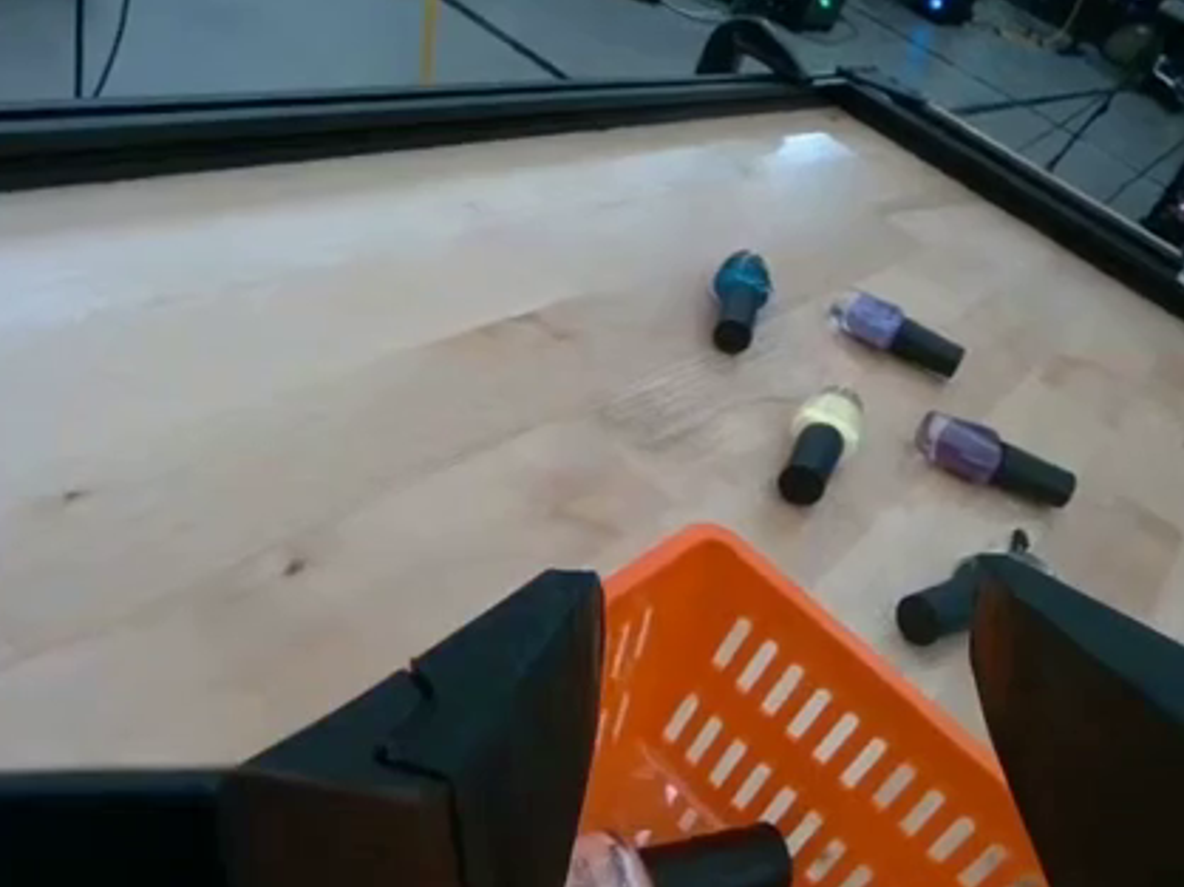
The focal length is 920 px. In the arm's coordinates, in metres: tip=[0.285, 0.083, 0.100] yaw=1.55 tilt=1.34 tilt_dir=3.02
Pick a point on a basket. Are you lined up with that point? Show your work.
Basket: pixel (763, 726)
Spot straight below the gripper: below the picture
Offset right in the picture ≈ 0.036 m
Offset up in the picture ≈ 0.046 m
Picture right, in the arm's axes = (cos(yaw), sin(yaw)) = (cos(1.55), sin(1.55)) = (0.021, 1.000)
Picture up, in the arm's axes = (-sin(yaw), cos(yaw)) = (-1.000, 0.021)
Move = offset right × picture right + offset up × picture up = 0.036 × (0.021, 1.000) + 0.046 × (-1.000, 0.021) = (-0.045, 0.037) m
Target = tip + move = (0.285, 0.083) + (-0.045, 0.037) = (0.240, 0.120) m
Length of the move = √((-0.045)² + 0.037²) = 0.058 m
Lined up (within 0.02 m)? 0.058 ≥ 0.02, so no
